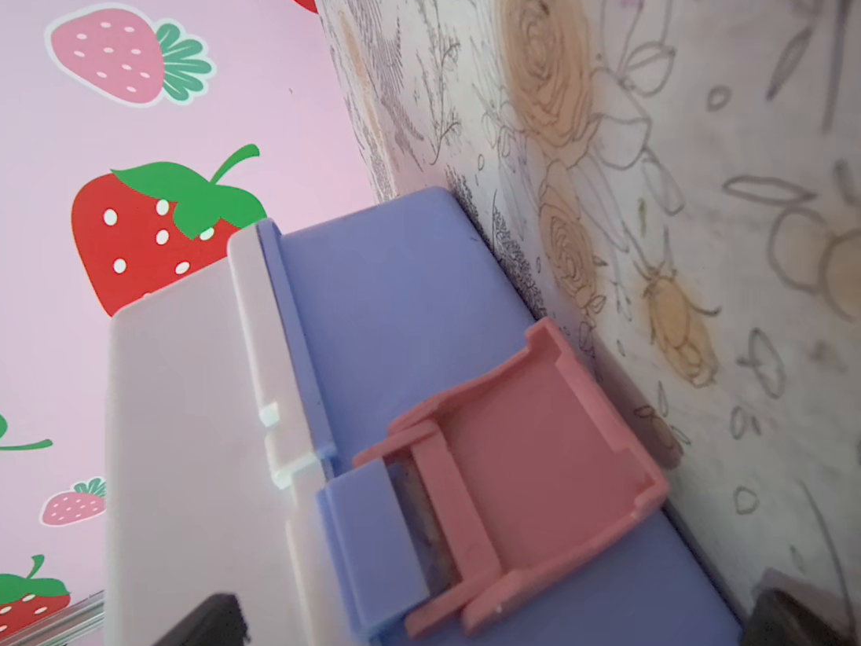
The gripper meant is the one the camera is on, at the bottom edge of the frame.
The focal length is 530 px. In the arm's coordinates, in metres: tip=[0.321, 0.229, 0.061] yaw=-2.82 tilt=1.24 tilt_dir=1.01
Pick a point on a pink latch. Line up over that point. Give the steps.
Pink latch: pixel (522, 481)
Going straight down, the gripper lands at: (715, 501)
Error right in the picture ~ -0.022 m
Error up in the picture ~ -0.018 m (measured parallel to the ground, though from here the point appears above the landing spot)
Picture right, in the arm's axes = (cos(yaw), sin(yaw)) = (cos(-2.82), sin(-2.82)) = (-0.949, -0.316)
Picture up, in the arm's axes = (-sin(yaw), cos(yaw)) = (0.316, -0.949)
Move = error right * picture right + error up * picture up = -0.022 * (-0.949, -0.316) + (-0.018) * (0.316, -0.949) = (0.015, 0.024) m
Target = tip + move = (0.321, 0.229) + (0.015, 0.024) = (0.336, 0.253) m
Length of the move = sqrt(0.015**2 + 0.024**2) = 0.028 m
Lined up before moving (within 0.02 m)? 0.028 >= 0.02, so no
